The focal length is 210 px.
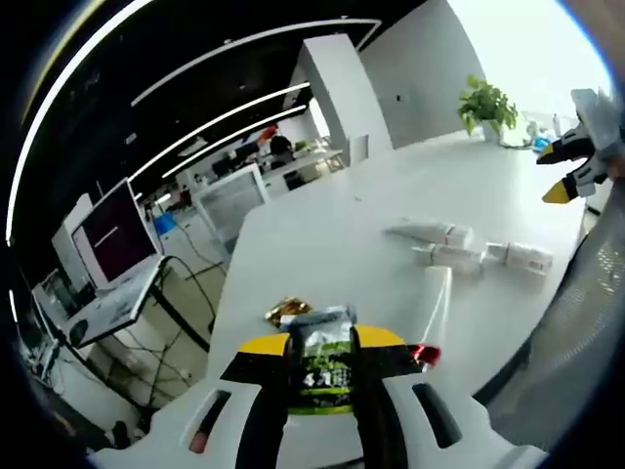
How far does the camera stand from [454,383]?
0.421ft

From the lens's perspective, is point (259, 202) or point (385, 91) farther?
point (385, 91)

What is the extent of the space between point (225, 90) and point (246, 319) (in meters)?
4.439

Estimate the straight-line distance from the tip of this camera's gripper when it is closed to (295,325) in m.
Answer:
0.183

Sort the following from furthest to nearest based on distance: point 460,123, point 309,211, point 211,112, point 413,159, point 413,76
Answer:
point 211,112 → point 413,76 → point 460,123 → point 413,159 → point 309,211

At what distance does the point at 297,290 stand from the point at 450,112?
316.7 centimetres

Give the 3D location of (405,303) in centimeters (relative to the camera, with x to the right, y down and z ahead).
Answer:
(12.0, 9.2, 24.9)

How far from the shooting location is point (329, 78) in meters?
2.395

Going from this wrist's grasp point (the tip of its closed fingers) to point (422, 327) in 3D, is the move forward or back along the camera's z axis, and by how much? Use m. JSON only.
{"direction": "forward", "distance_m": 0.046}

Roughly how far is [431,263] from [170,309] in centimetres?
78.1

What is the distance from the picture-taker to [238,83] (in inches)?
122.40

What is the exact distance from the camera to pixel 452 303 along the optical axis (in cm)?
21.2

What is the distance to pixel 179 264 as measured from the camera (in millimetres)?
2425

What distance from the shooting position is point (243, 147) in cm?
440.2

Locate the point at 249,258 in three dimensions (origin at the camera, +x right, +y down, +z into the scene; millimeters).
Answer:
(-191, 67, 570)

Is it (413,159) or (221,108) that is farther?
(221,108)

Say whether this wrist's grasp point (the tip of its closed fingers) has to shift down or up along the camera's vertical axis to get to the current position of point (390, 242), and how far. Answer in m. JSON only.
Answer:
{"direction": "up", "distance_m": 0.035}

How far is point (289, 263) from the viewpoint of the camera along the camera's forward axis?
0.462 metres

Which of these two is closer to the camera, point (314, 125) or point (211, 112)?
point (211, 112)

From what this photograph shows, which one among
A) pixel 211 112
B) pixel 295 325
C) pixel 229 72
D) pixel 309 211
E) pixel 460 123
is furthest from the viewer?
pixel 211 112

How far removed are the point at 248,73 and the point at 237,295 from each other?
425.8 centimetres

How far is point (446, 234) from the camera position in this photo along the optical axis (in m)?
0.289

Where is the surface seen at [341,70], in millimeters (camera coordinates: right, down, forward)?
(374, -2451, 2378)

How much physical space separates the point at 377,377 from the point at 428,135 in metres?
3.639

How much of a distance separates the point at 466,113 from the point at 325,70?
95.19 inches

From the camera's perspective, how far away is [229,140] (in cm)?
467.1

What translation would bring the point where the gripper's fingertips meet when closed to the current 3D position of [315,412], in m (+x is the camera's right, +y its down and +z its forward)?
(0.002, 0.136, 0.034)
